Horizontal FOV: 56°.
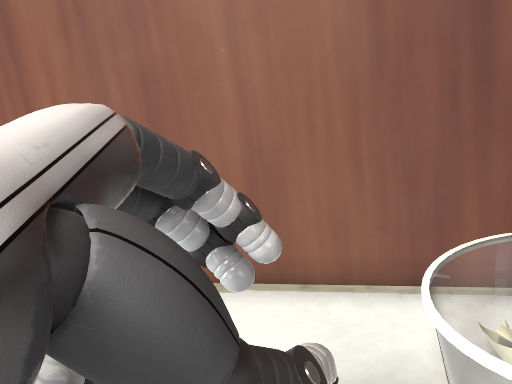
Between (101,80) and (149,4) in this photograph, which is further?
(101,80)

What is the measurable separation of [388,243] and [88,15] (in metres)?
0.40

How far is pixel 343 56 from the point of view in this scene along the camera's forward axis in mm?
462

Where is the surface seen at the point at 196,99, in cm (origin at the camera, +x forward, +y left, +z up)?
(51.8, 6.4, 9.9)

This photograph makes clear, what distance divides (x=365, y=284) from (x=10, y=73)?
480mm

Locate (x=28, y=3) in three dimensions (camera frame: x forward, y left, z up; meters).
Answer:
(0.542, 0.255, 0.211)

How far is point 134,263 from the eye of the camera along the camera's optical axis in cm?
8.4

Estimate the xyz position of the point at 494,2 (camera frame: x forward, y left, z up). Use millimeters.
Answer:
(413, -204, 162)

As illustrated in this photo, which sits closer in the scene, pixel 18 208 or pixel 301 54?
pixel 18 208

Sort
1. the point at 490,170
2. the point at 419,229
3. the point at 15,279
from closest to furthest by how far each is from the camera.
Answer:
the point at 15,279 → the point at 490,170 → the point at 419,229

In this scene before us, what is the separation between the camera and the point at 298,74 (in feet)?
1.57

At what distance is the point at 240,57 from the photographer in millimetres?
491

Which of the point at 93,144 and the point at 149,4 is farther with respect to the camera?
the point at 149,4

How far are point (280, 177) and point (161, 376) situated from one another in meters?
0.43

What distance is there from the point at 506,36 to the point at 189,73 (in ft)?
0.99

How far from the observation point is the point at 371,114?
0.47 metres

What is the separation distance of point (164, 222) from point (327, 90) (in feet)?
1.08

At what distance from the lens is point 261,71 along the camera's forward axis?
1.605 feet

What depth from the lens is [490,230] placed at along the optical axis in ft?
1.55

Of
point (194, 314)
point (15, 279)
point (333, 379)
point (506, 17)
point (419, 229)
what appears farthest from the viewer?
point (419, 229)

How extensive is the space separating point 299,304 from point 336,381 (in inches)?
14.42

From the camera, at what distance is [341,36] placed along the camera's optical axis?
0.46 m

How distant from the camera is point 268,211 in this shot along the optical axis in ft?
1.75
